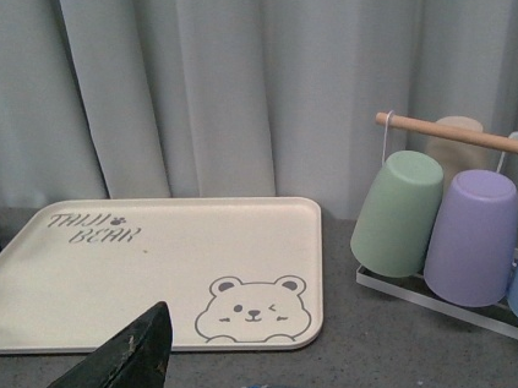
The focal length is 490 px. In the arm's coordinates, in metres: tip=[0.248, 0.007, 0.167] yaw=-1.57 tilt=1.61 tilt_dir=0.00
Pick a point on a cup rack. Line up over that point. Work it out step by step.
Cup rack: at (478, 316)
Where the gripper would land: below the image
Gap right in the image ~ 0.138 m
Gap up in the image ~ 0.296 m
Image right, in the arm's axes = (cos(yaw), sin(yaw)) = (cos(-1.57), sin(-1.57)) = (0.001, -1.000)
Image up, in the arm's axes = (-sin(yaw), cos(yaw)) = (1.000, 0.001)
Move = gap right * image right + gap up * image up = 0.138 * (0.001, -1.000) + 0.296 * (1.000, 0.001) = (0.296, -0.138) m
Target = tip + move = (0.248, 0.007) + (0.296, -0.138) = (0.544, -0.131) m
Distance to move = sqrt(0.296**2 + (-0.138)**2) = 0.327 m
Lined up already (within 0.02 m)? 0.327 >= 0.02, so no
